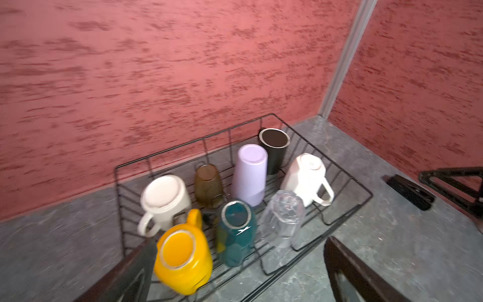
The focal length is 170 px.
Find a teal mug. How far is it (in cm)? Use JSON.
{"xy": [237, 219], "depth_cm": 27.3}
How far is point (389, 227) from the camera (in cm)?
42.3
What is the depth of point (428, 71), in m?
0.491
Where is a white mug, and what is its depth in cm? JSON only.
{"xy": [304, 179], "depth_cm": 37.0}
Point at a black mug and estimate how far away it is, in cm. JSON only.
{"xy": [274, 140], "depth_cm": 45.4}
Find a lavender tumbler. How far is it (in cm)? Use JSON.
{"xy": [250, 168], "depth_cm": 34.4}
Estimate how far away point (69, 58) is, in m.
0.306
